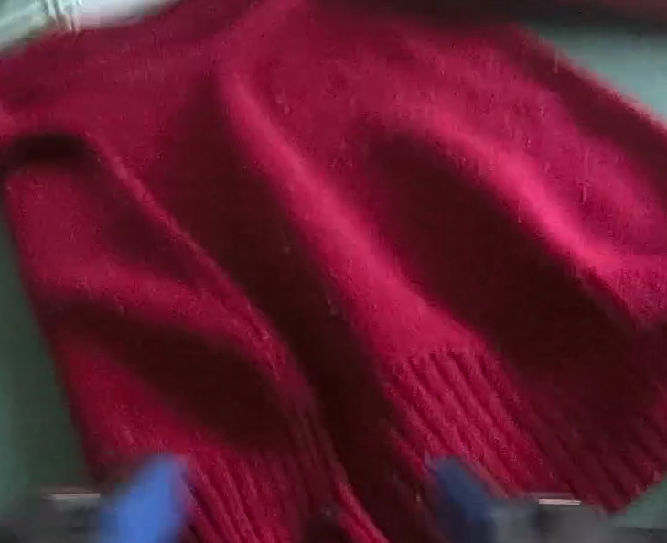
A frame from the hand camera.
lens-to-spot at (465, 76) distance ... 343 mm.
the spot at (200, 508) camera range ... 176 mm.
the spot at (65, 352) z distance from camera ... 244 mm.
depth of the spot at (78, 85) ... 465 mm.
